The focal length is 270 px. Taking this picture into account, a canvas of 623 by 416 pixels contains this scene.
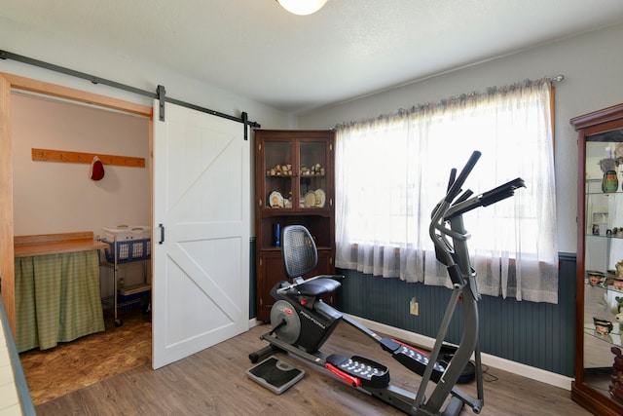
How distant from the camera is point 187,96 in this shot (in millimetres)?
2584

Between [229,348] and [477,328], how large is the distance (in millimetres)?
2143

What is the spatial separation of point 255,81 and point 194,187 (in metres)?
1.19

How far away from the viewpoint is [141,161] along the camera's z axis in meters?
3.89

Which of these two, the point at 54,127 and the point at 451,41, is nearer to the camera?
the point at 451,41

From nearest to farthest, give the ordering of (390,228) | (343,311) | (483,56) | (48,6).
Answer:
(48,6)
(483,56)
(390,228)
(343,311)

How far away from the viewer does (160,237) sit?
2.31 meters

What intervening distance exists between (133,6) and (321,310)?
7.86 ft

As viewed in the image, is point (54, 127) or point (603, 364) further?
point (54, 127)

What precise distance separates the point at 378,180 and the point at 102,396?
2.87 meters

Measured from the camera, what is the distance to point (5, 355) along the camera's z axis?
0.83m

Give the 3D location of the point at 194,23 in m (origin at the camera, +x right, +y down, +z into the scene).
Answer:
(-0.77, -1.21, 1.80)

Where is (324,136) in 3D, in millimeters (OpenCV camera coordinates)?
(152, -822, 3154)

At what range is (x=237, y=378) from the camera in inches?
83.8

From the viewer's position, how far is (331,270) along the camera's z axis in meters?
3.15

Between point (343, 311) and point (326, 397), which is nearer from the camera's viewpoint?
point (326, 397)

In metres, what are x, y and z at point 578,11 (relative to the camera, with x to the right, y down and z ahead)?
(1.64, -1.21, 1.68)

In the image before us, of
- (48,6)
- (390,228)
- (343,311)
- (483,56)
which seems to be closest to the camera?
(48,6)

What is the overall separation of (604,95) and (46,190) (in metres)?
5.28

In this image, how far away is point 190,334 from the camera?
2.51 metres

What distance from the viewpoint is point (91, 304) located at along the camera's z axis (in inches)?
115

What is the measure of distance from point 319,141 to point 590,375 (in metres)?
2.91

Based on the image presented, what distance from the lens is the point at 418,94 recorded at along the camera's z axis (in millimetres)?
2676
